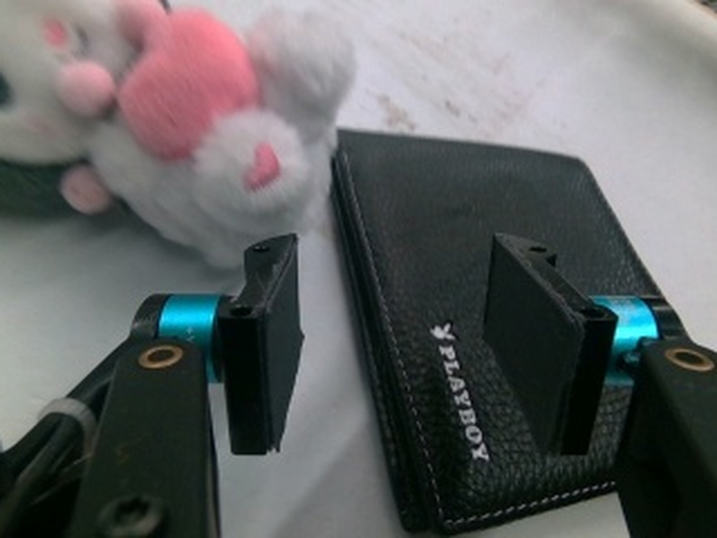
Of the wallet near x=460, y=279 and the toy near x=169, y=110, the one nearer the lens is the toy.
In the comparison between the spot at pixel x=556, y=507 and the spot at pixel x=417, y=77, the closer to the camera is the spot at pixel x=556, y=507.
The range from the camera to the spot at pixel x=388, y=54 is 218 millimeters.
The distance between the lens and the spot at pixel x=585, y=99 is 257 millimeters.
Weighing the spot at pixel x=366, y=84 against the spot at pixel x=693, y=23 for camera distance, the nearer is the spot at pixel x=366, y=84.
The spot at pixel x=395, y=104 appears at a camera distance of 197 millimeters.
